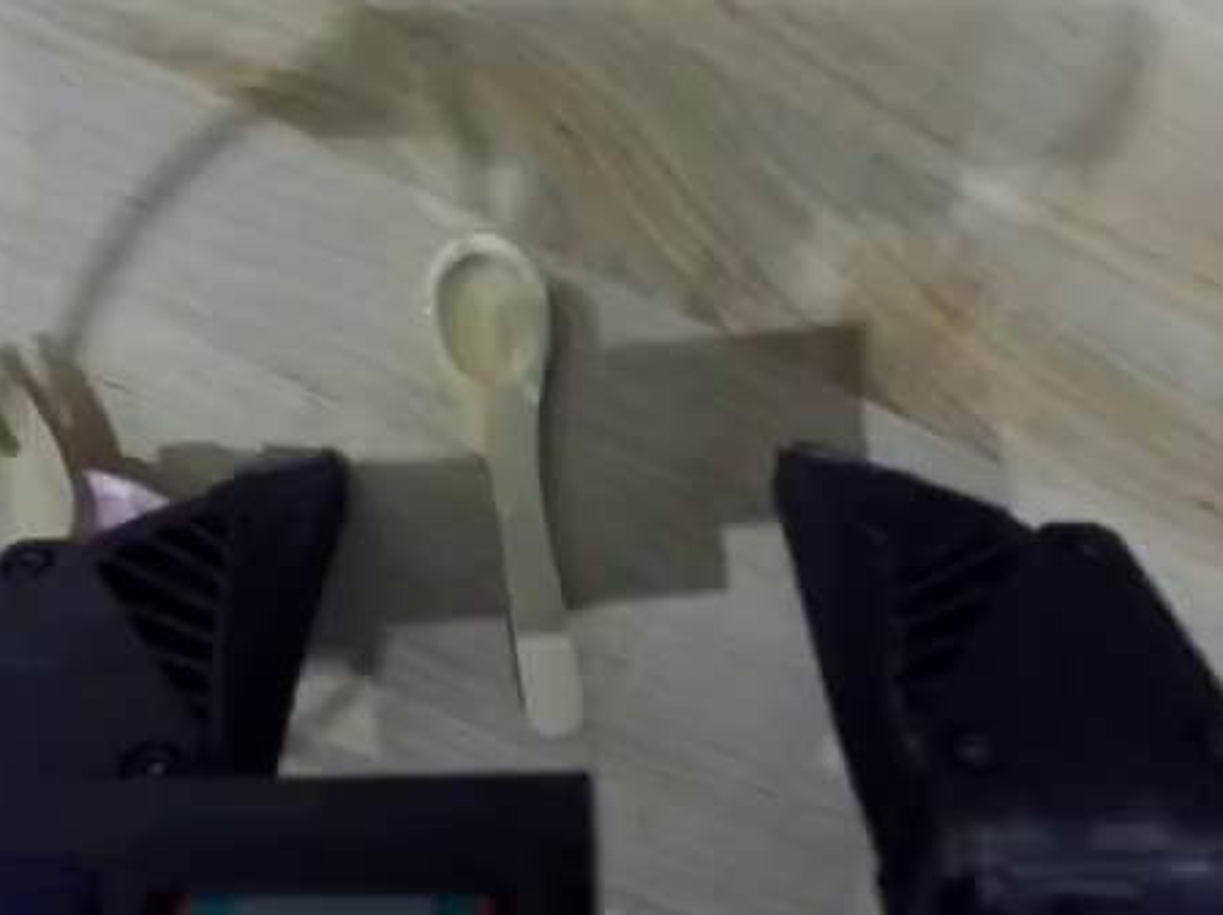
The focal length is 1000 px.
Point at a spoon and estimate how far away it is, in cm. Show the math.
Pixel: (505, 453)
Endpoints: (480, 236), (543, 733)
Apparent size = sqrt((543 - 480)^2 + (733 - 236)^2) = 501 px
Actual size: about 11.0 cm
Distance from the camera = focal length * actual size / apparent size = 1000 * 11.0 / 501 = 22.0 cm
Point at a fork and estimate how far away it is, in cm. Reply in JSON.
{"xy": [12, 439], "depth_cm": 18.3}
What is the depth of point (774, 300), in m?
0.206
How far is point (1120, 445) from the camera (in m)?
0.221
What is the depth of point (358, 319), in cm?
20.0
